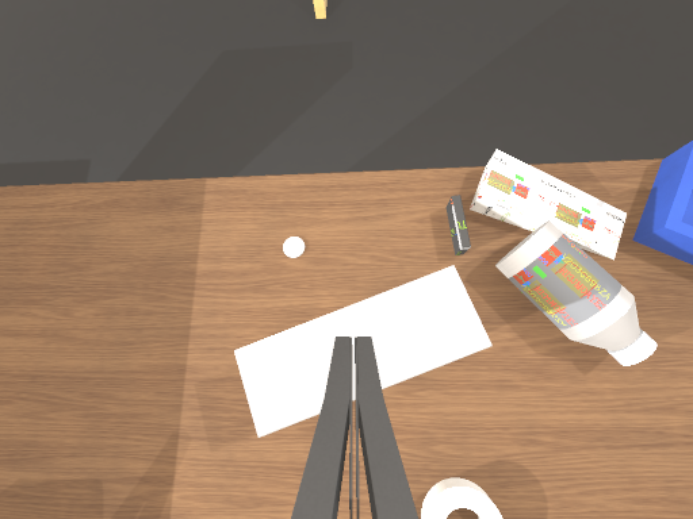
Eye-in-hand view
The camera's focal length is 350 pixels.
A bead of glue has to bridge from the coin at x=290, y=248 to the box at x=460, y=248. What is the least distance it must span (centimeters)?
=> 14.8
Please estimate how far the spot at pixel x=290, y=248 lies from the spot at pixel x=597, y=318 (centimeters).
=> 27.1
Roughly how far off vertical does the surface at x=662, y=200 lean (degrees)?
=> 0
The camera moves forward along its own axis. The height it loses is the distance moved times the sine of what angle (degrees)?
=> 75
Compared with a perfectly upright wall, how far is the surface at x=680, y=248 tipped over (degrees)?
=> 0
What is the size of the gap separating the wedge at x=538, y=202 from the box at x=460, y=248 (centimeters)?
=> 1.5
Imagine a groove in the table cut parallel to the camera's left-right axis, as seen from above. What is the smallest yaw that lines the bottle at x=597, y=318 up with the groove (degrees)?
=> 50
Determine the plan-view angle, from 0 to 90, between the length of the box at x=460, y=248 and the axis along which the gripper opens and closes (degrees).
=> 84
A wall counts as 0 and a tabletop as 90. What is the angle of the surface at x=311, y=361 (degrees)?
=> 90
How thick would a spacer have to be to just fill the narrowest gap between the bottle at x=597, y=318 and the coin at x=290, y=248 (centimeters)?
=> 18.3
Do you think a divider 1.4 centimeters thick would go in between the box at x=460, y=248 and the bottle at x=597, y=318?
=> yes
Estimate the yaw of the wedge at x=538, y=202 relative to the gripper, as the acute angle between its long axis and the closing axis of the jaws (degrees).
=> 23
